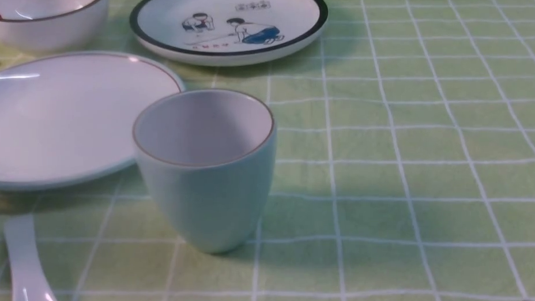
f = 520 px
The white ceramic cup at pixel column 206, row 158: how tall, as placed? 7.6 centimeters
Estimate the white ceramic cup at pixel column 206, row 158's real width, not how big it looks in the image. 6.7 centimeters
